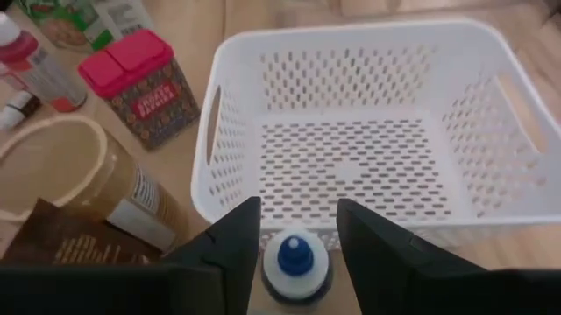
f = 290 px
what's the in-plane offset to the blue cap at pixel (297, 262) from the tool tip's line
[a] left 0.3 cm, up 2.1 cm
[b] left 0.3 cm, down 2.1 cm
b
